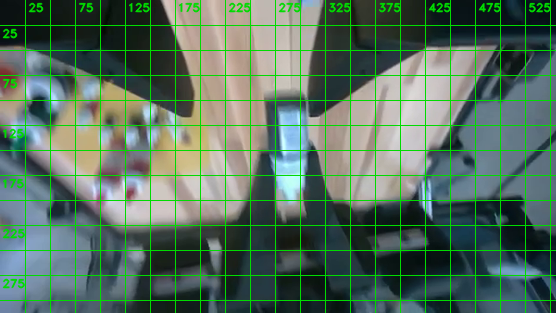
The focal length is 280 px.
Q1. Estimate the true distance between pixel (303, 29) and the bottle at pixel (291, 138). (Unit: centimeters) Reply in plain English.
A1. A straight line from pixel (303, 29) to the bottle at pixel (291, 138) would be 26.7cm long.

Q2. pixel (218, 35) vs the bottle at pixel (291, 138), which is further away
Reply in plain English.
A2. Of pixel (218, 35) and the bottle at pixel (291, 138), the more remote from the camera is pixel (218, 35).

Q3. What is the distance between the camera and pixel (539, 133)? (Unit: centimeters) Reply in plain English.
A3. Along the camera's viewing axis, pixel (539, 133) is 178.8cm out.

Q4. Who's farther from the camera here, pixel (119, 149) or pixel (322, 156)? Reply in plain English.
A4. Between pixel (119, 149) and pixel (322, 156), the more distant from the lens is pixel (322, 156).

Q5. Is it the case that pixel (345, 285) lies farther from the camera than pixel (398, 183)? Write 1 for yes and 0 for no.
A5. 0

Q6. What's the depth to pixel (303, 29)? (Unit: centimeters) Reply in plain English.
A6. The photo places pixel (303, 29) at a depth of 33.8cm.

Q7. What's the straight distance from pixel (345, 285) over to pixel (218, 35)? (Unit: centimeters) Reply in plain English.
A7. A string stretched from pixel (345, 285) to pixel (218, 35) would measure 30.2cm.

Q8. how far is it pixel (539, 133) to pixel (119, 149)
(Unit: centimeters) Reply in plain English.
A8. The vector from pixel (539, 133) to pixel (119, 149) has a length of 235.8cm.

